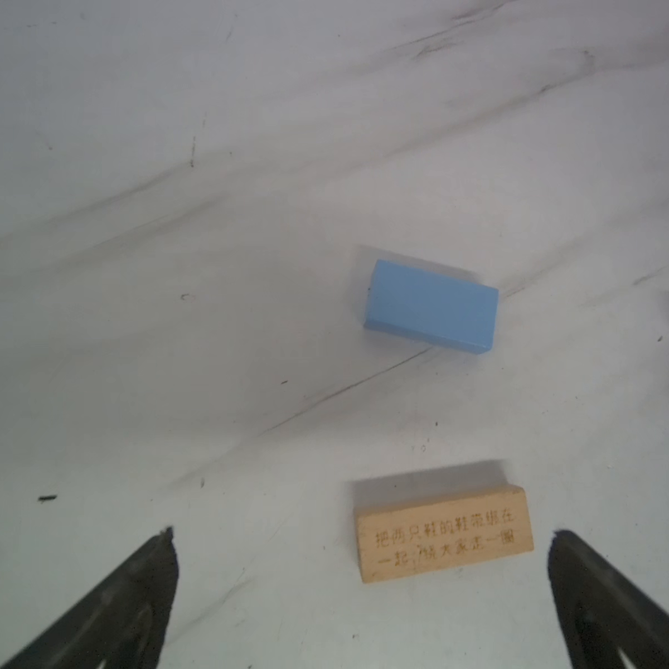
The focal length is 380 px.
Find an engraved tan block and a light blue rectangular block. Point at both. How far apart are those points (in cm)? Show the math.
Engraved tan block: pixel (454, 531), depth ≈ 15.4 cm
Light blue rectangular block: pixel (432, 308), depth ≈ 17.1 cm
Gap in the image plane ≈ 8.7 cm
Depth gap = 17.1 − 15.4 = 1.7 cm
Total distance = √(gap in the image plane² + depth gap²) = √(8.7² + 1.7²) = 8.9 cm
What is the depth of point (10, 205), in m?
0.168
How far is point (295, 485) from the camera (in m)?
0.163
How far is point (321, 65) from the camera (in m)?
0.202
